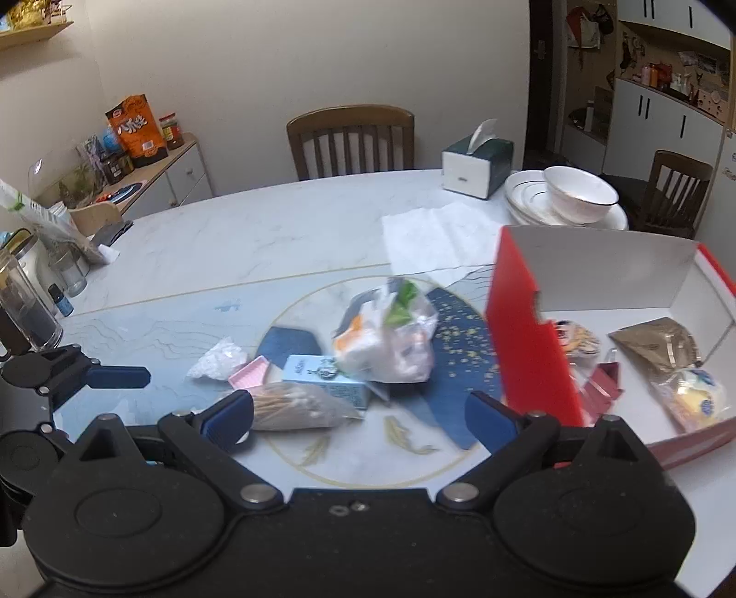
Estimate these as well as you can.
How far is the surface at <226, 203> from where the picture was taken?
61.1 centimetres.
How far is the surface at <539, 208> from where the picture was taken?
43.6 centimetres.
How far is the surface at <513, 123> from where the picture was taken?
110.2 centimetres.
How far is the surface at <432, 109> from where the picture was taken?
107.4 centimetres.
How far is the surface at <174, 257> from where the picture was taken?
49.5 centimetres.
